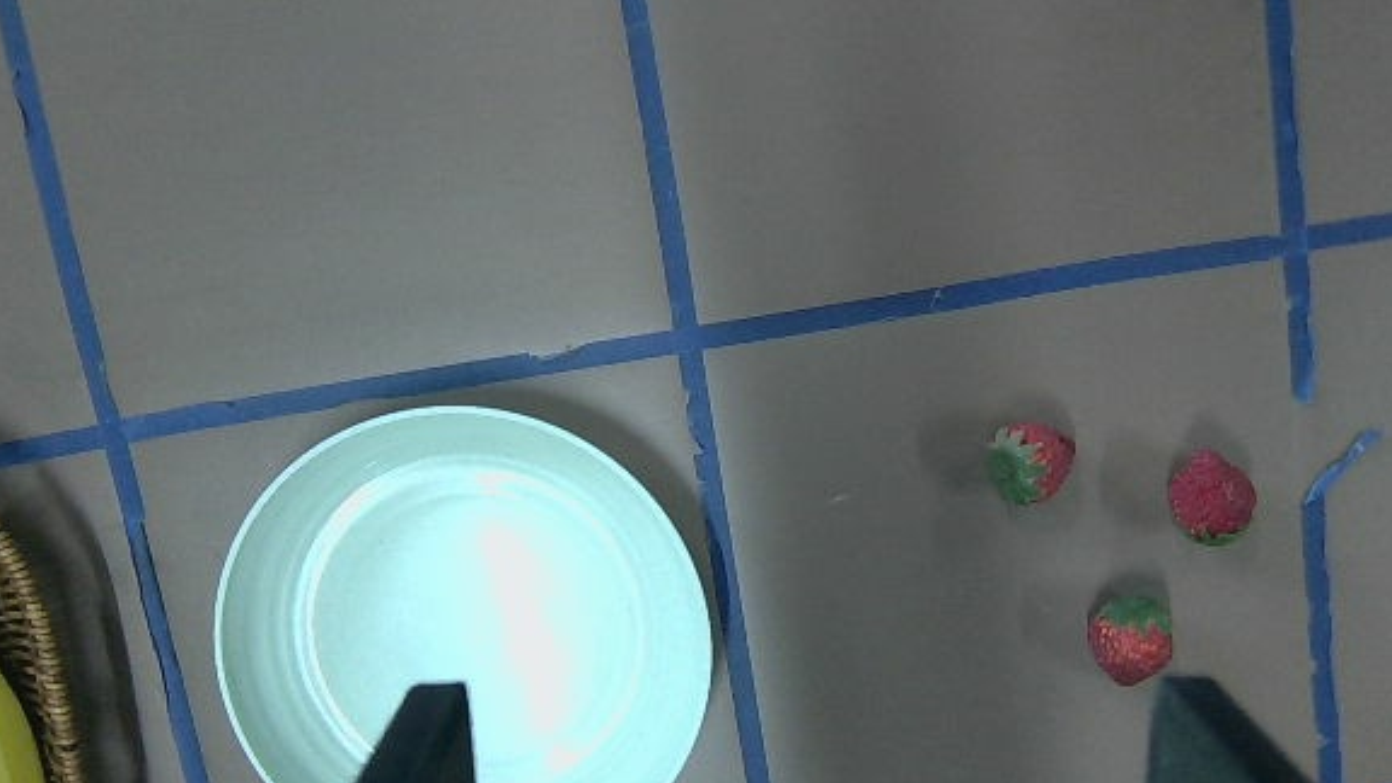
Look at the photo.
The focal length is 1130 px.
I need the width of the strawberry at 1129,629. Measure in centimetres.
3.0 centimeters
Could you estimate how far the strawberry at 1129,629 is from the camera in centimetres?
44.0 centimeters
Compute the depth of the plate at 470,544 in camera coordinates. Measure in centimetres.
46.0 centimeters
